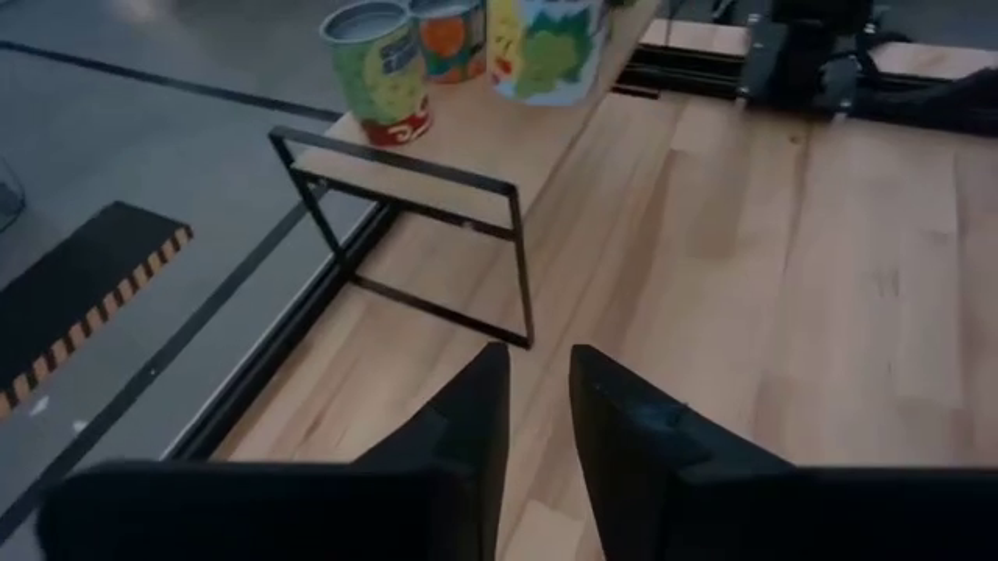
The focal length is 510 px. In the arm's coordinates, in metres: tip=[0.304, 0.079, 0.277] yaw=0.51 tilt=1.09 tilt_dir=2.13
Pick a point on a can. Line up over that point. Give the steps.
Can: pixel (365, 30)
Spot straight below the gripper: below the image
Offset right in the image ≈ -0.110 m
Offset up in the image ≈ 0.310 m
Image right, in the arm's axes = (cos(yaw), sin(yaw)) = (cos(0.51), sin(0.51)) = (0.873, 0.488)
Image up, in the arm's axes = (-sin(yaw), cos(yaw)) = (-0.488, 0.873)
Move = offset right × image right + offset up × image up = -0.110 × (0.873, 0.488) + 0.310 × (-0.488, 0.873) = (-0.247, 0.217) m
New position = tip + move = (0.304, 0.079) + (-0.247, 0.217) = (0.057, 0.296) m
Length of the move = √((-0.247)² + 0.217²) = 0.329 m
Lined up to begin with (within 0.02 m)? 0.329 ≥ 0.02, so no
